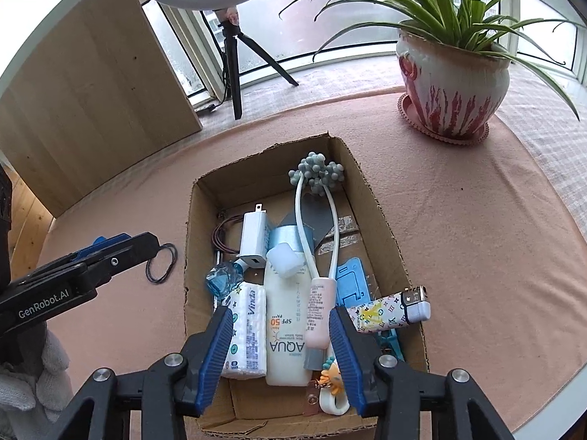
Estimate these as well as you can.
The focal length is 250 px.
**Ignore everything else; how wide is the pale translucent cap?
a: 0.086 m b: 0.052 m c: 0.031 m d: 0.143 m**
c

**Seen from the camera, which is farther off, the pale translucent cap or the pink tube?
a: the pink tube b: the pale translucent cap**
b

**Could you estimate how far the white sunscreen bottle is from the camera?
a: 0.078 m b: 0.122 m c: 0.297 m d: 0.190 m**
d

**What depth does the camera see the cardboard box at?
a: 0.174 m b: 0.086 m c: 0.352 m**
a

